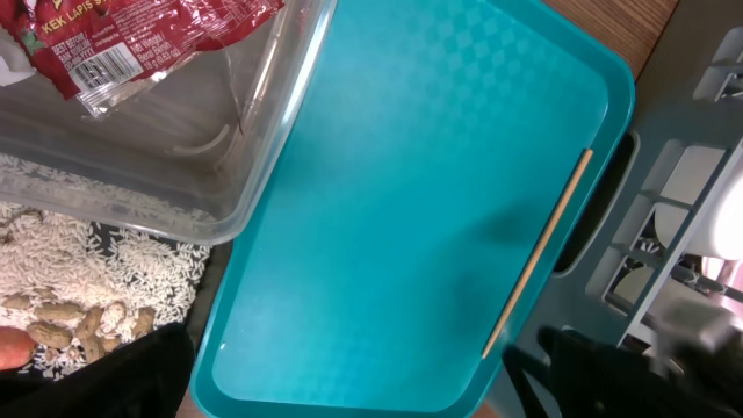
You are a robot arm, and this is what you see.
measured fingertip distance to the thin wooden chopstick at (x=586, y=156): 351 mm
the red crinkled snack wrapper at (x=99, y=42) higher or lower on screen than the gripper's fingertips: Higher
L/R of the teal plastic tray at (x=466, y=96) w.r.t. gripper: Right
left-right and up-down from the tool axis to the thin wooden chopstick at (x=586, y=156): Right: 208 mm / down: 41 mm
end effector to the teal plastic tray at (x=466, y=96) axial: 249 mm
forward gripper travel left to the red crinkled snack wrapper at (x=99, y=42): 145 mm
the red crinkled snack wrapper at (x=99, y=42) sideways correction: Left: 144 mm
